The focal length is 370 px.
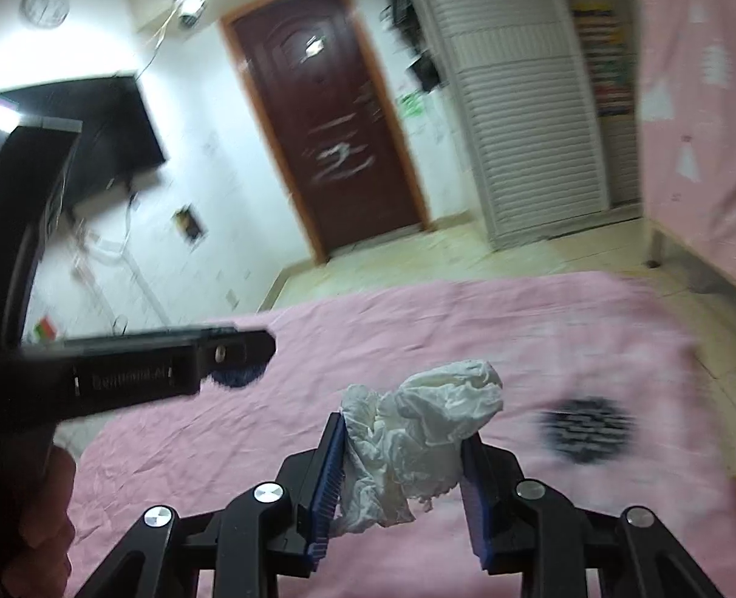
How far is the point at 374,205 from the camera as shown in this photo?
263.0 cm

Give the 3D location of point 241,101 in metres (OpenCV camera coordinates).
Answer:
(-0.891, -1.376, 2.223)

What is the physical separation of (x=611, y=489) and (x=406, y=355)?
0.597 feet

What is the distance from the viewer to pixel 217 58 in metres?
2.049

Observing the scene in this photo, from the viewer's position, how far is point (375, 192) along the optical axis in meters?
2.584

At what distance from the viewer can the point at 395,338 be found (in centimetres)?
31.1

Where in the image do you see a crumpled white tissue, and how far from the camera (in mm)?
[426, 426], 94 mm

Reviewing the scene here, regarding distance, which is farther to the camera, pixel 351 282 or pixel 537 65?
pixel 351 282

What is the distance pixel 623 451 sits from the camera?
14.9cm

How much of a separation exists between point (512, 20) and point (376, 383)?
6.598 feet

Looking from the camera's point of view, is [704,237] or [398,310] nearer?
[398,310]

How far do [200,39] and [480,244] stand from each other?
243.2cm

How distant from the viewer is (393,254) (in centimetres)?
251.3

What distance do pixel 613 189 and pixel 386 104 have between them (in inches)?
60.23

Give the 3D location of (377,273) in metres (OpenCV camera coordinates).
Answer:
(0.058, -0.162, 2.346)

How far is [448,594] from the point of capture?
118 mm

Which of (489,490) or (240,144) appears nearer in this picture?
(489,490)

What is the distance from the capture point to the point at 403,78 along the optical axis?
6.984 feet
